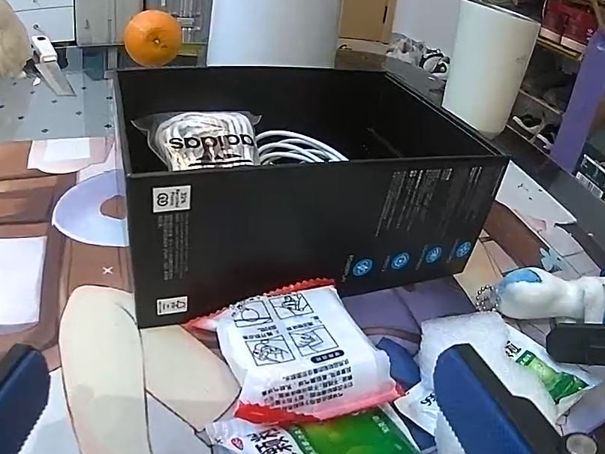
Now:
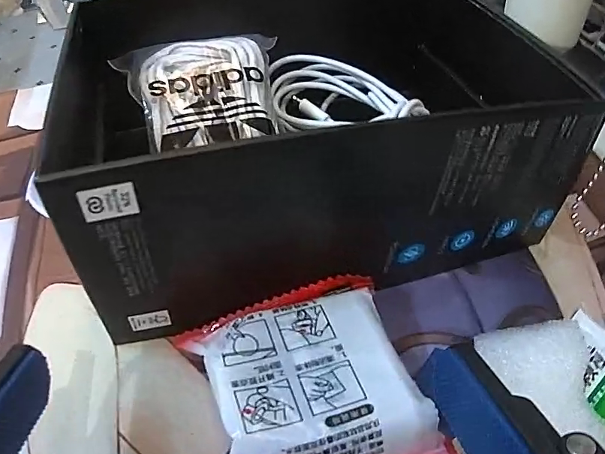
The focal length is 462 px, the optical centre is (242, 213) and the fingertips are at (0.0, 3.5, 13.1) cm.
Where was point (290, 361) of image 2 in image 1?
[282, 325]
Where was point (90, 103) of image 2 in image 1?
[125, 149]
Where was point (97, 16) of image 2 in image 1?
[129, 84]
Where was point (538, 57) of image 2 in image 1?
[459, 133]
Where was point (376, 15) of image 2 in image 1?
[336, 104]
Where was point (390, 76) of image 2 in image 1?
[346, 150]
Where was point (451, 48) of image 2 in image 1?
[393, 129]
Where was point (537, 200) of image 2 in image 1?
[456, 233]
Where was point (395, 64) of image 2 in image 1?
[350, 142]
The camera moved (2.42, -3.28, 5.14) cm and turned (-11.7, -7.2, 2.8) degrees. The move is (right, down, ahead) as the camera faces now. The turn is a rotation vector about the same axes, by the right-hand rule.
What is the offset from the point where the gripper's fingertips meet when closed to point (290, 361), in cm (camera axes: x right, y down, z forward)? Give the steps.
Same point in image 1: (282, 325)
Lens distortion: small
Corrected for the turn = (282, 325) rotated by (11.7, 7.2, -2.8) degrees = (343, 226)
Parallax in y = 226 − 361 = -135 px
Pixels from centre = 226 − 213 = 13 px
Depth = (focal length × move down − pixels from centre × move ahead) ÷ parallax = (462 × (-3.28) − 13 × 5.14) ÷ (-135) = (-1515.36 − 66.82) ÷ (-135) = -1582.18 ÷ (-135) = 11.7 cm
Right of the camera = (x − centre x) × depth ÷ focal length = (290 − 242) × 11.7 ÷ 462 = 1.2 cm
Down from the camera = (y − centre y) × depth ÷ focal length = (361 − 213) × 11.7 ÷ 462 = 3.7 cm
From the fingertips = (right, down, depth) − fingertips = (1.2, 3.7, 11.7) − (0.0, 3.5, 13.1) = (1.2, 0.2, -1.4) cm
If I closed now, would that point be between the fingertips? yes
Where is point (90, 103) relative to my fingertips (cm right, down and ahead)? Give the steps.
Same point in image 1: (125, 149)
Lens distortion: small
Corrected for the turn = (125, 149) rotated by (11.7, 7.2, -2.8) degrees = (176, 56)
Parallax in x = 176 − 90 = 86 px
Pixels from centre = 176 − 242 = -66 px
Depth = (focal length × move right − pixels from centre × move ahead) ÷ parallax = (462 × 2.42 − (-66) × 5.14) ÷ 86 = (1118.04 − (-339.24)) ÷ 86 = 1457.28 ÷ 86 = 16.9 cm
Right of the camera ≈ -6.0 cm
Down from the camera ≈ -4.3 cm
From the fingertips = (right, down, depth) − fingertips = (-6.0, -4.3, 16.9) − (0.0, 3.5, 13.1) = (-6.0, -7.8, 3.8) cm
If I closed now, would that point be between the fingertips? no
